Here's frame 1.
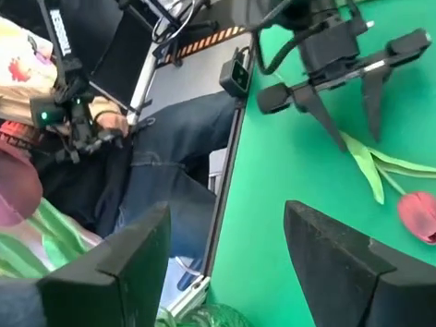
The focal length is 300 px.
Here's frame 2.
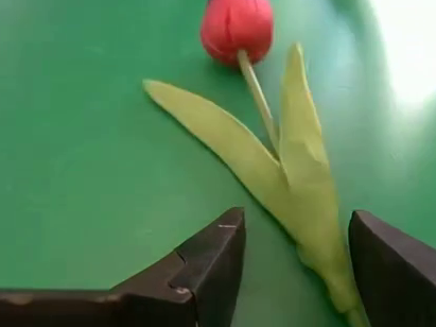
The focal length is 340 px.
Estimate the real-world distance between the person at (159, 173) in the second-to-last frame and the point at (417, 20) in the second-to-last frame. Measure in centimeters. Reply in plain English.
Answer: approx 61 cm
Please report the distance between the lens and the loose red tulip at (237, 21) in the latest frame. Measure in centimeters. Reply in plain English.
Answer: Depth: 14 cm.
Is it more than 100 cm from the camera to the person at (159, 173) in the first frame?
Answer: no
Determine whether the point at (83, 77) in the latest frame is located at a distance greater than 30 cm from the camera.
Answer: no
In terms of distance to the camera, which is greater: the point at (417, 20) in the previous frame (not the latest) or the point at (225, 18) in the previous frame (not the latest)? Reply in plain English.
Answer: Looks like the point at (225, 18) in the previous frame (not the latest).
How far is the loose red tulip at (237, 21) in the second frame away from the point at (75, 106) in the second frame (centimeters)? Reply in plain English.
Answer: Just about 7 cm.
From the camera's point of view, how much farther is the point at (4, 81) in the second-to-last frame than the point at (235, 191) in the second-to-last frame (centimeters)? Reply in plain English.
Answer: The gap is 116 cm.
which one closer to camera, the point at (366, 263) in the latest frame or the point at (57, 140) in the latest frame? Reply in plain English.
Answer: The closer one is the point at (366, 263) in the latest frame.
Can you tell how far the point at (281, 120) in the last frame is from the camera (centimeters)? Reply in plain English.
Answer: Close to 13 cm.
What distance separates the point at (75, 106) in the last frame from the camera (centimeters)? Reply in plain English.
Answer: I'd say 14 cm.
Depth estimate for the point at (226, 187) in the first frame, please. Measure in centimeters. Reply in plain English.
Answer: Roughly 46 cm.
